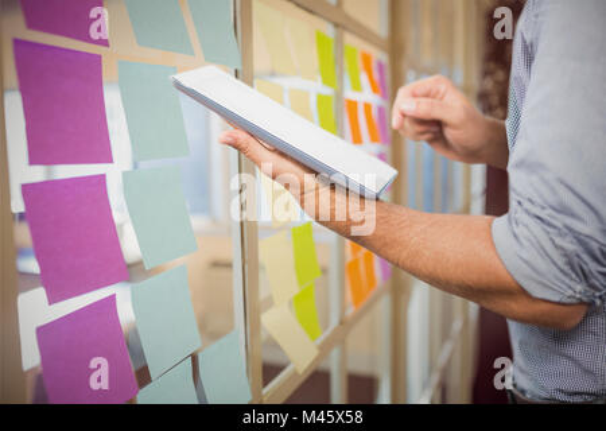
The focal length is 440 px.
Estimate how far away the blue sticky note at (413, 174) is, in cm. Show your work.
Endpoints: (412, 141), (414, 208)
True span ≈ 25.4 cm
Span in pixels = √((414 − 412)² + (208 − 141)²) = 67 px
Distance = focal length × true span ÷ span in pixels = 440 × 25.4 ÷ 67 = 166.8 cm
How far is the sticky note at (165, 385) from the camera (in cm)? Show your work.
Endpoints: (136, 396), (197, 396)
True span ≈ 7.5 cm
Span in pixels = 197 − 136 = 61 px
Distance = focal length × true span ÷ span in pixels = 440 × 7.5 ÷ 61 = 54.1 cm
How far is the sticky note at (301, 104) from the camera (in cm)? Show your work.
Endpoints: (289, 89), (313, 120)
True span ≈ 7.5 cm
Span in pixels = √((313 − 289)² + (120 − 89)²) = 39 px
Distance = focal length × true span ÷ span in pixels = 440 × 7.5 ÷ 39 = 84.6 cm
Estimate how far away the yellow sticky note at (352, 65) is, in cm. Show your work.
Endpoints: (350, 44), (354, 91)
True span ≈ 11.6 cm
Span in pixels = √((354 − 350)² + (91 − 44)²) = 47 px
Distance = focal length × true span ÷ span in pixels = 440 × 11.6 ÷ 47 = 108.6 cm
